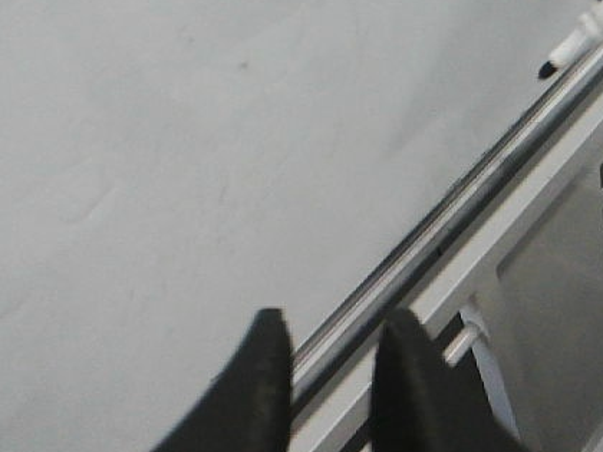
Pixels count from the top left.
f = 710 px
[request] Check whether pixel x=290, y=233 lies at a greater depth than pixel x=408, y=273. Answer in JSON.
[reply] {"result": false}
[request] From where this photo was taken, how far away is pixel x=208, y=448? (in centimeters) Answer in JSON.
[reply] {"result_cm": 7.6}
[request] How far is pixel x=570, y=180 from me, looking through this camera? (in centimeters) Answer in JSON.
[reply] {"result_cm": 41.8}
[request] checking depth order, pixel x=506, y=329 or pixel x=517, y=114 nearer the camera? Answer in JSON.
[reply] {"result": "pixel x=517, y=114"}
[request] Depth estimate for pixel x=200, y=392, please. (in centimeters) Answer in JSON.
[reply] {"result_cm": 28.2}
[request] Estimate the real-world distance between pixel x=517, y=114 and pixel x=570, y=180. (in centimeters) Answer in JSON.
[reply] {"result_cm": 8.3}
